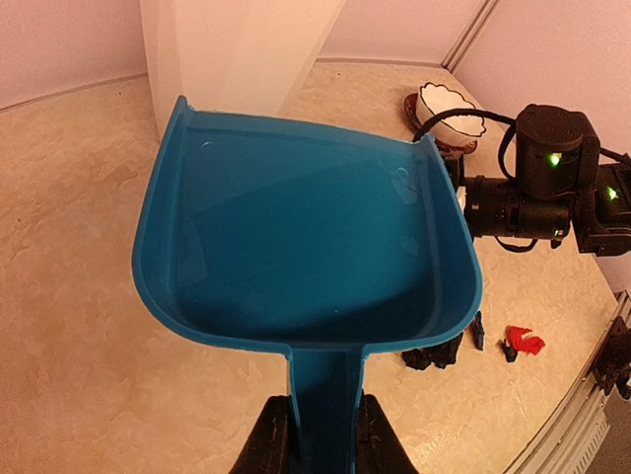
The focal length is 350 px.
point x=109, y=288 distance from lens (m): 0.295
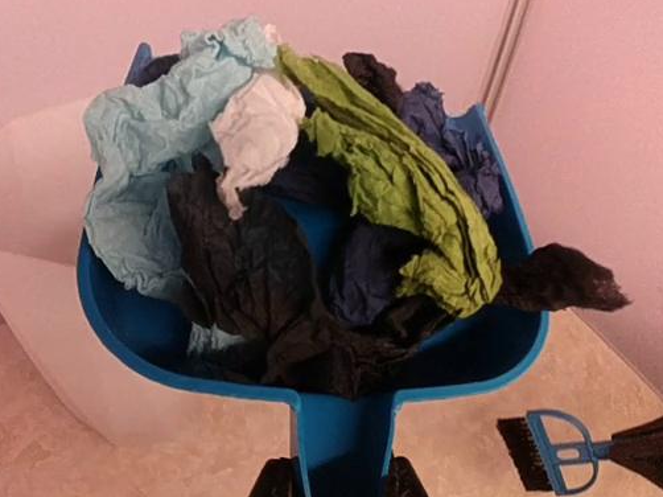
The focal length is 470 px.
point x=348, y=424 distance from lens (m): 0.091
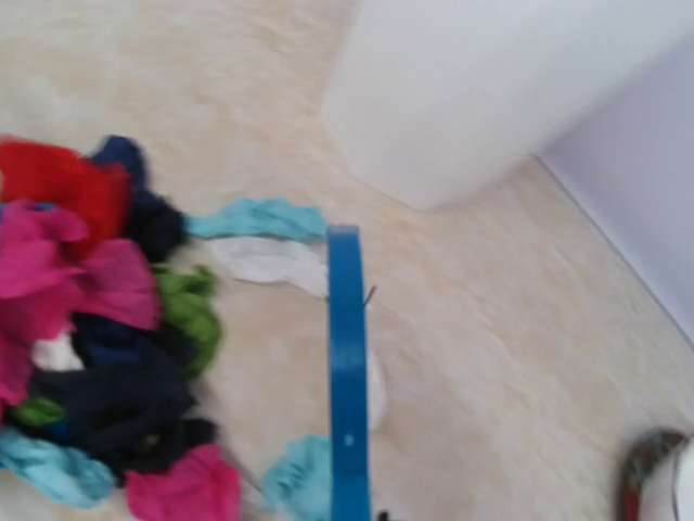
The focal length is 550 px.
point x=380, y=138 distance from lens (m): 0.379
